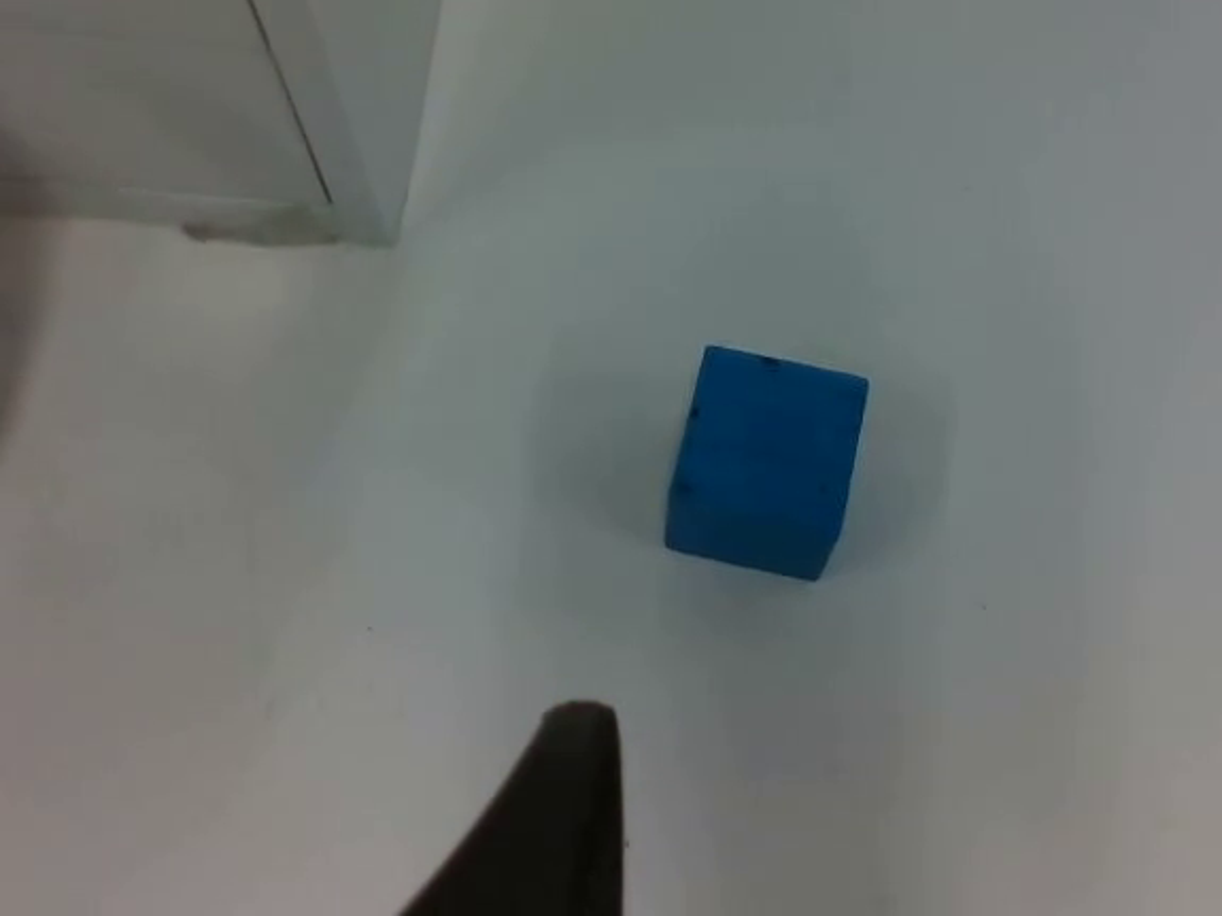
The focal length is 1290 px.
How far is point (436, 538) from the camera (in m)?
0.410
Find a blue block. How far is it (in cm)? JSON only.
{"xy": [766, 458], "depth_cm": 36.9}
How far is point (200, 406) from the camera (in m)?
0.425
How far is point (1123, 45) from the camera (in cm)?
50.4
